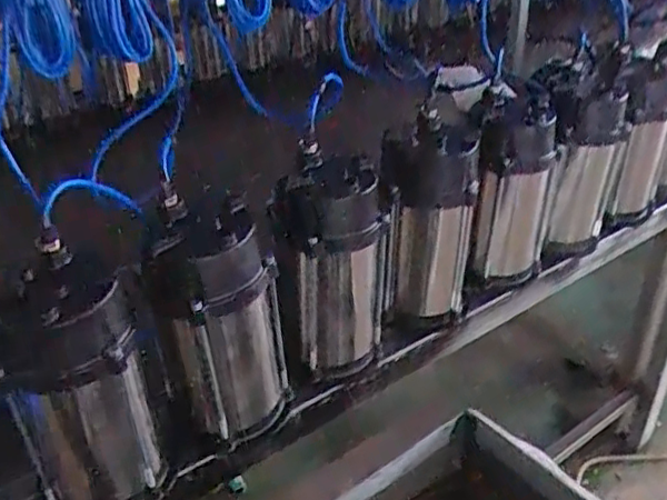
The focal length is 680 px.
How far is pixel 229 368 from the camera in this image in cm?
67.8

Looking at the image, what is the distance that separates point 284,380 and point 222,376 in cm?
9.4

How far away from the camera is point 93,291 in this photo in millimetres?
569

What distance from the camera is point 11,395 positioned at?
578 millimetres

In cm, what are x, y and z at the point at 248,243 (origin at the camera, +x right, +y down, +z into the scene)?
(-7.7, -0.6, 61.4)

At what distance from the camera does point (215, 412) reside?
69.5 cm

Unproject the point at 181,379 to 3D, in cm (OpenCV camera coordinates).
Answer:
(-14.7, 12.5, 65.5)

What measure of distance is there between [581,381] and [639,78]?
102.1cm

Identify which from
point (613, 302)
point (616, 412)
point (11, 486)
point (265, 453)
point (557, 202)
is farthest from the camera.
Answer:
point (613, 302)

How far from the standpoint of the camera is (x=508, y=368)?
181.8cm

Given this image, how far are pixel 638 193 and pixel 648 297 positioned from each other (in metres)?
0.467

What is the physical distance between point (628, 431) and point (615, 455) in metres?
0.064

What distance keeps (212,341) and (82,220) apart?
0.175 meters

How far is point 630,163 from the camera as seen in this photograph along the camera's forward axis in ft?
3.391

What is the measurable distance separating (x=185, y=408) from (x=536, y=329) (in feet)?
4.270

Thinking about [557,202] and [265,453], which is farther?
[557,202]

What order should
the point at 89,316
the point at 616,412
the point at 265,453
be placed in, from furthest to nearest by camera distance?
the point at 616,412
the point at 265,453
the point at 89,316

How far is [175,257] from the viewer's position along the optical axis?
650 millimetres

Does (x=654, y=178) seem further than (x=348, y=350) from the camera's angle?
Yes

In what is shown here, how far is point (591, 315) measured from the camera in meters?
1.738

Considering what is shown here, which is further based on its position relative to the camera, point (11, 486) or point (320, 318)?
point (320, 318)

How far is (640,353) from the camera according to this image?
1.463 m

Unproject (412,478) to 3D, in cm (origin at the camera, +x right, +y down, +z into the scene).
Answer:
(8.9, 25.5, 75.7)
